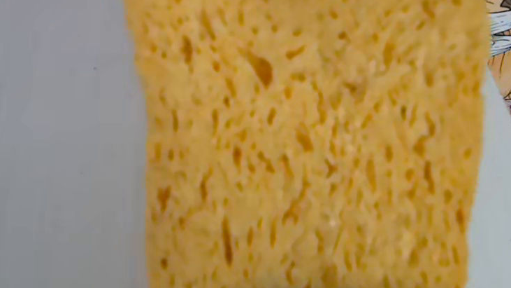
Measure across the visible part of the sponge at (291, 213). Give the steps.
Real size ≈ 4.8 cm
Edges: (147, 215), (469, 212)
Size in the image = √((469 - 147)² + (215 - 212)²) = 322 px
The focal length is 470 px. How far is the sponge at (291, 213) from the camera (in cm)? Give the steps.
Depth = focal length · real size / size in the image = 470 · 4.8 / 322 = 7.0 cm
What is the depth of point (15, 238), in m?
0.134
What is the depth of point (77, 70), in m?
0.168
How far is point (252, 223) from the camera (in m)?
0.069
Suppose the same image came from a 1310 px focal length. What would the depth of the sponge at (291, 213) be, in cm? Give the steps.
Depth = focal length · real size / size in the image = 1310 · 4.8 / 322 = 19.5 cm
